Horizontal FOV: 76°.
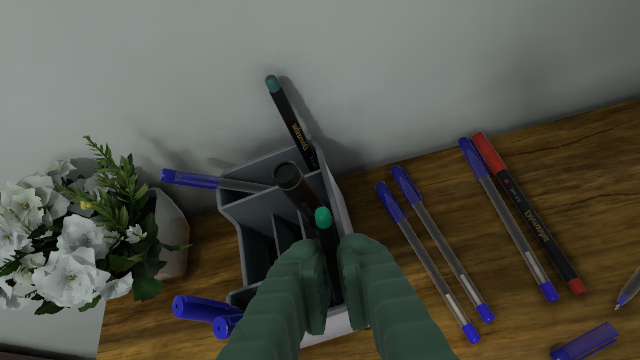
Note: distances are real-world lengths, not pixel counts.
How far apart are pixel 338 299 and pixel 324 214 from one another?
9.6 cm

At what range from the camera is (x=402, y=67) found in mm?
279

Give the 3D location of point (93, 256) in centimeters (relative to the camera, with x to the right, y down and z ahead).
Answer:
(-14.0, 4.7, 25.4)

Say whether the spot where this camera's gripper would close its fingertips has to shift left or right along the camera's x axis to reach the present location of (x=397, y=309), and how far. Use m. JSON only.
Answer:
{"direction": "right", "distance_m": 0.019}

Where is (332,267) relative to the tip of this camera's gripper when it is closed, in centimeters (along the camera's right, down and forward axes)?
(0.0, -0.2, 0.9)

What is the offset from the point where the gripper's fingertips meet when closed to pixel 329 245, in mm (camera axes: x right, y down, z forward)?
(-3, -18, -10)

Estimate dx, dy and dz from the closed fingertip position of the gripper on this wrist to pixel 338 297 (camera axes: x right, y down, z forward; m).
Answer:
(0.005, 0.024, 0.041)

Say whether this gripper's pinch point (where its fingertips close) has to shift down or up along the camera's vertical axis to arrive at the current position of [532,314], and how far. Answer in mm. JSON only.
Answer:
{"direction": "down", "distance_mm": 38}

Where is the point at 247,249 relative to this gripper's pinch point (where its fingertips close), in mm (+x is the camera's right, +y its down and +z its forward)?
(-64, 1, 92)

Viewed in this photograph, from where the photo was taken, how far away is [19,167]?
0.33 meters

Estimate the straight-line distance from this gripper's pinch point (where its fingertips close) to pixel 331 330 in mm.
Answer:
76

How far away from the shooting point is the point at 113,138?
0.31m

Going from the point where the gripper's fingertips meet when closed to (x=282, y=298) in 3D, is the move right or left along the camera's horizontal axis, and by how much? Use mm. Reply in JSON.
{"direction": "left", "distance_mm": 23}

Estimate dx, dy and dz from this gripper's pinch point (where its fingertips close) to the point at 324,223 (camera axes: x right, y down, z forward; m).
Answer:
(-0.005, -0.031, -0.026)

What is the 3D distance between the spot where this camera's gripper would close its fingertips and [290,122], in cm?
11.0

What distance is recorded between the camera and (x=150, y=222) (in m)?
0.29

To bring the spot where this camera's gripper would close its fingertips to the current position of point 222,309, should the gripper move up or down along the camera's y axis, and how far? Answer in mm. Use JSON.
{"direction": "down", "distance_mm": 22}
